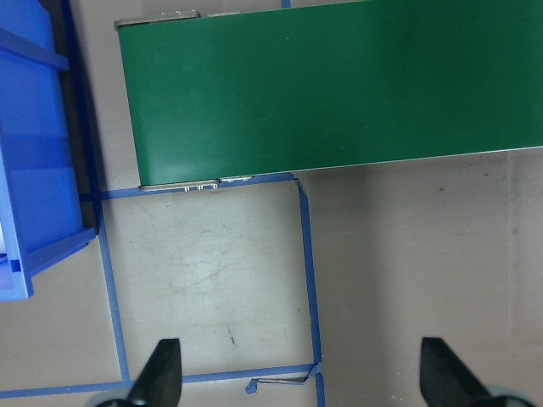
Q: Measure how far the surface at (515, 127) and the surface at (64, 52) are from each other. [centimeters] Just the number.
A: 47.6
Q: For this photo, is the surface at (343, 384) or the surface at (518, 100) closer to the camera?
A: surface at (518, 100)
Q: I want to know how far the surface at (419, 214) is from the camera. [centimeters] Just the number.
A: 46.1
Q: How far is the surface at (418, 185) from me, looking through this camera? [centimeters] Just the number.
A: 45.6
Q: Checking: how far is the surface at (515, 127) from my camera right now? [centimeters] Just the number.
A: 37.8
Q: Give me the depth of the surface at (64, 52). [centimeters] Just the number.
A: 43.3
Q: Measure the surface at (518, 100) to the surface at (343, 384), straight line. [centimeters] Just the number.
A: 37.5
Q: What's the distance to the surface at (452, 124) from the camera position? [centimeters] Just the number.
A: 37.8
